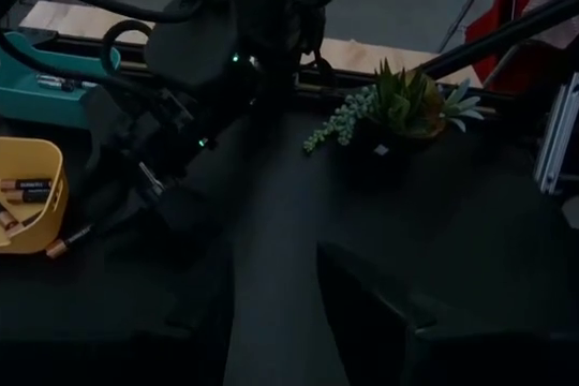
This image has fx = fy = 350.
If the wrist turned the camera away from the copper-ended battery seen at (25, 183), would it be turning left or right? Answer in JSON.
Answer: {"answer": "right"}
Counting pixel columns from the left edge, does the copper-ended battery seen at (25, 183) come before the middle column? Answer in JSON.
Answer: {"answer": "yes"}
